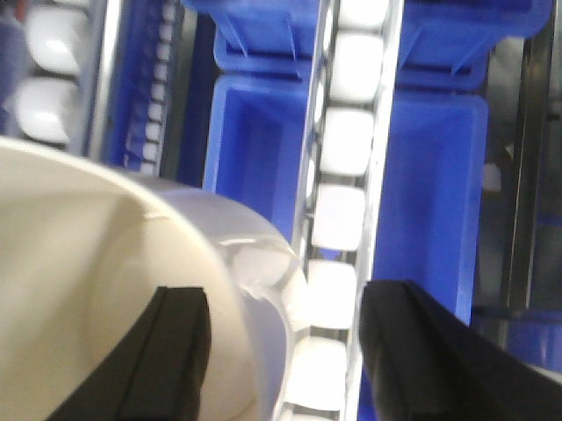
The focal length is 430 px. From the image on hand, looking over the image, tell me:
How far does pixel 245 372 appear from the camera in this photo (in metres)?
0.171

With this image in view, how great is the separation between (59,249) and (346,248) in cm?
13.1

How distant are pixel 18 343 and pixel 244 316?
11.9 centimetres

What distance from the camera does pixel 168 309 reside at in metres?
0.100

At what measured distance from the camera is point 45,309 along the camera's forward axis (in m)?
0.179

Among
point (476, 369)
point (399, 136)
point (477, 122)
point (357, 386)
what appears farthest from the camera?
point (399, 136)

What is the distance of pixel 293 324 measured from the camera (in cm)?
23.0

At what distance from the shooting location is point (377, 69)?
21.1 cm

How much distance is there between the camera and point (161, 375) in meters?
0.080

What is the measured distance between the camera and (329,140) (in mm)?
223

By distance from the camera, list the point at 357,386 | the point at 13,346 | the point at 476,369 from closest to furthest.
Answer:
the point at 476,369 → the point at 13,346 → the point at 357,386

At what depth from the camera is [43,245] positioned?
6.99 inches

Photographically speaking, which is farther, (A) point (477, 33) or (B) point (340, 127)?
(A) point (477, 33)

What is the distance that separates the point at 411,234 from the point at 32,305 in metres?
0.621

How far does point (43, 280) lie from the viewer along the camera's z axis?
0.586 feet

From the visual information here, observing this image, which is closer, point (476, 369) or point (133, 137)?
point (476, 369)

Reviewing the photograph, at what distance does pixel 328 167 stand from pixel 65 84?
5.18 inches

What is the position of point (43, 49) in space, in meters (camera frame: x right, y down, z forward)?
(-0.111, -0.069, 0.205)

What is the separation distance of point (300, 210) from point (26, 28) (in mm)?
168

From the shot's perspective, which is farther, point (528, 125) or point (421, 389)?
point (528, 125)

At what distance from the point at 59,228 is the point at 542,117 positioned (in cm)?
80.2

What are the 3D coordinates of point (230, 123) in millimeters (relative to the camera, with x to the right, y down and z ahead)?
(-70, -103, 609)

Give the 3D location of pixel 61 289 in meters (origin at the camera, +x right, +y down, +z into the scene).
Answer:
(-0.093, 0.040, 0.186)
